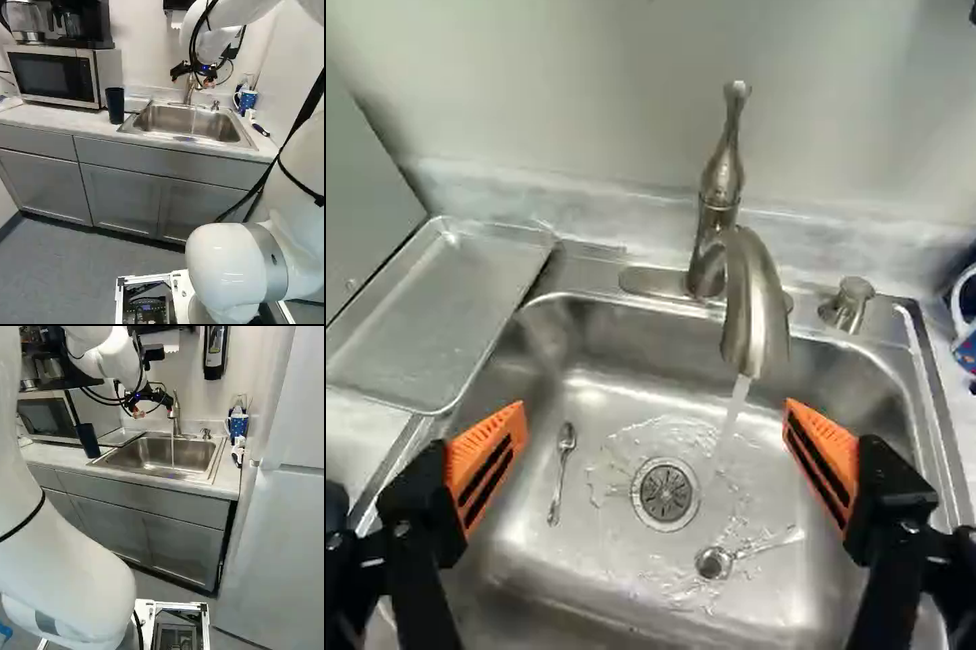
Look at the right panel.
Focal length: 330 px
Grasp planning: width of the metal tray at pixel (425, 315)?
Around 31.6 cm
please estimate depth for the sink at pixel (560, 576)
Around 47.6 cm
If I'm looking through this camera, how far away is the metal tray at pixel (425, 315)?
Around 47.0 cm
